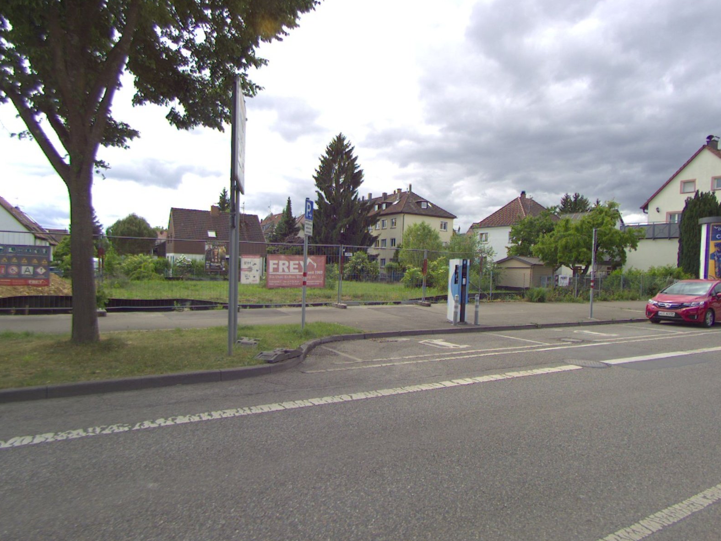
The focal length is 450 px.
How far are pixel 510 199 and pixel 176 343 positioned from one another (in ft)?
176

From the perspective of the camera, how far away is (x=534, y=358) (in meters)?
8.04

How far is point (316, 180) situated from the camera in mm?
64415

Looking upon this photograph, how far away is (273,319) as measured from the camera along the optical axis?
11250 mm

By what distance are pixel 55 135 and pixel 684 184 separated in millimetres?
44152

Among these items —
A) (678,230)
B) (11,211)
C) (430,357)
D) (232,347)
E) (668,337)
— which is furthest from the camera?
(11,211)

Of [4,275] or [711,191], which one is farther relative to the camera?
[711,191]

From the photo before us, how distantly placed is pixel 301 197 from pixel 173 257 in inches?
1823

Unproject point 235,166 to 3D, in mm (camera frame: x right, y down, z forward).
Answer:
(-2042, -1611, 7235)

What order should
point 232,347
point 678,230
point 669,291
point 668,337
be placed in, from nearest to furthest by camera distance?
point 232,347 < point 668,337 < point 669,291 < point 678,230

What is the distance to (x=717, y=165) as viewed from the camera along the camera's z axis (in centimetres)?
3590

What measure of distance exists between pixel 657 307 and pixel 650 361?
26.8 ft

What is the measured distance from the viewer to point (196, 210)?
5615 centimetres

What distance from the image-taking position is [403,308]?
47.9 ft

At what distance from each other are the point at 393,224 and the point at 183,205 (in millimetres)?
28943

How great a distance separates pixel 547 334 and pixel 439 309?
394 cm

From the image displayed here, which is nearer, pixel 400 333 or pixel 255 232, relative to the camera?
pixel 400 333

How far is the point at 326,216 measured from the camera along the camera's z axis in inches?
2558

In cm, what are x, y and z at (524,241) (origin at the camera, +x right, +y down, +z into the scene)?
(1457, -245, 4097)

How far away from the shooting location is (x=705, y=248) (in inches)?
885

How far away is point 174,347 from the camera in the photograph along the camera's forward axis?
277 inches

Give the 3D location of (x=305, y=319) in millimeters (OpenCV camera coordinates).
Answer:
(-1361, 1163, 11018)

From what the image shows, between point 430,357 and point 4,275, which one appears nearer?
point 430,357
